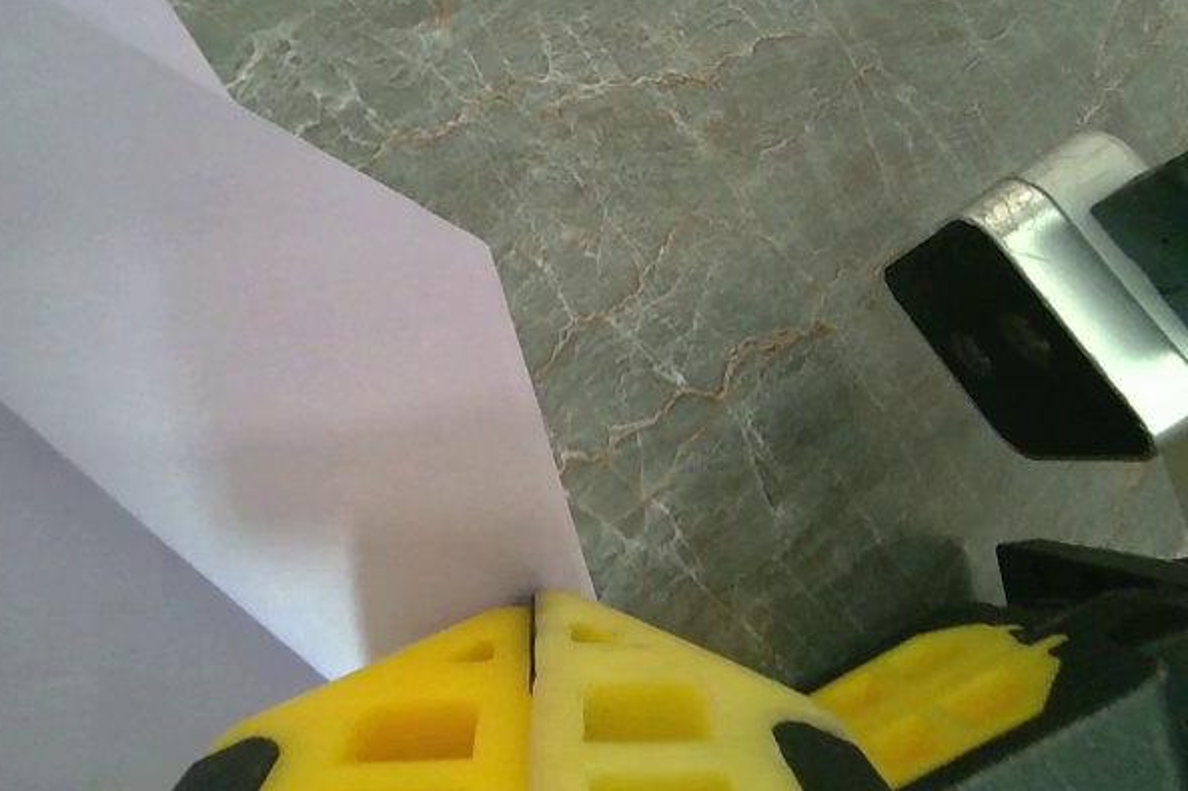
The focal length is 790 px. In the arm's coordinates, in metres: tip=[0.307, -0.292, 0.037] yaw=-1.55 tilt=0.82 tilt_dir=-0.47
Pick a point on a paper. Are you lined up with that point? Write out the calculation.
Paper: pixel (251, 339)
Spot straight below the gripper: (473, 621)
Error right in the image ≈ -0.034 m
Error up in the image ≈ 0.039 m
Image right, in the arm's axes = (cos(yaw), sin(yaw)) = (cos(-1.55), sin(-1.55)) = (0.021, -1.000)
Image up, in the arm's axes = (-sin(yaw), cos(yaw)) = (1.000, 0.021)
Move = error right * image right + error up * image up = -0.034 * (0.021, -1.000) + 0.039 * (1.000, 0.021) = (0.038, 0.035) m
New position = tip + move = (0.307, -0.292) + (0.038, 0.035) = (0.345, -0.257) m
Length of the move = sqrt(0.038^2 + 0.035^2) = 0.052 m
Lined up (within 0.02 m)? 0.052 >= 0.02, so no
